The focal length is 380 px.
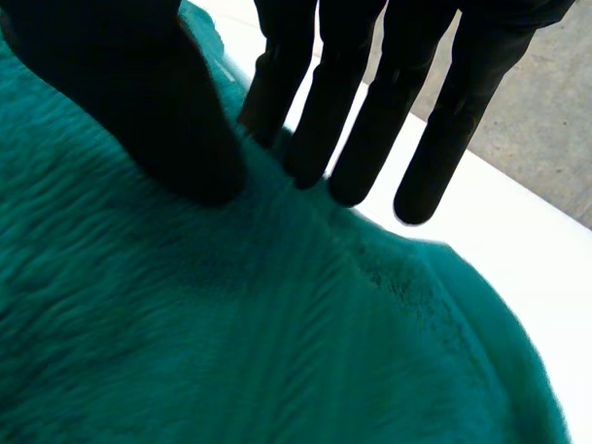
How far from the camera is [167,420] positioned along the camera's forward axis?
0.08 meters

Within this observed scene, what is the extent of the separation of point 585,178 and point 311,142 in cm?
46.3

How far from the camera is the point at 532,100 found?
1.637 ft

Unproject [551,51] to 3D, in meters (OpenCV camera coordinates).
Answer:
(0.325, -0.217, 0.483)

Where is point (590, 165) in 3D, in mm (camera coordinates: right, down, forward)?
(345, -66, 446)

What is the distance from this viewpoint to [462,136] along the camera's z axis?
120 mm

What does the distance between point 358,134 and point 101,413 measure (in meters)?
0.10

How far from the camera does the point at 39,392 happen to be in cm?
7.1

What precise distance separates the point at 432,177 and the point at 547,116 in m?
0.47

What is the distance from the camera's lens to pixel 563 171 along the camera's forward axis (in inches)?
18.47

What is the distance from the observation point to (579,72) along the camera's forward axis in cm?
45.8

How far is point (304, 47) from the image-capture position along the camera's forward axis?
0.13 metres

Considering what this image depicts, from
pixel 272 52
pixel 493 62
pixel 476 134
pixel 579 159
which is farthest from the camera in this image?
pixel 476 134

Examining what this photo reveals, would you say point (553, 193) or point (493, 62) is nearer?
point (493, 62)

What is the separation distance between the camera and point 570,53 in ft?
1.53

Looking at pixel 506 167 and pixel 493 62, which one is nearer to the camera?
pixel 493 62

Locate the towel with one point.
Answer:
(228, 358)
